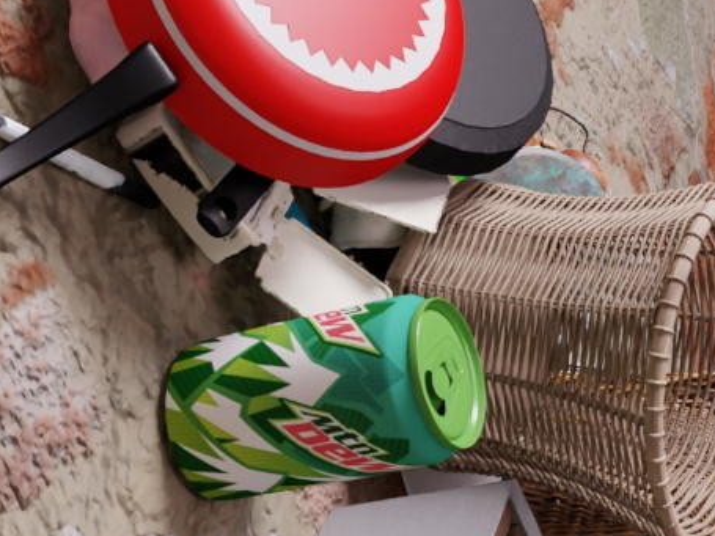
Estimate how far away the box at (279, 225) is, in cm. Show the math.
Edges: (116, 134), (440, 219)
Physical span ≈ 18.5 cm
Span in pixels = √((440 − 116)² + (219 − 134)²) = 335 px
Focal length ≈ 1440 px
Distance = focal length × physical span / span in pixels = 1440 × 18.5 / 335 = 79.5 cm
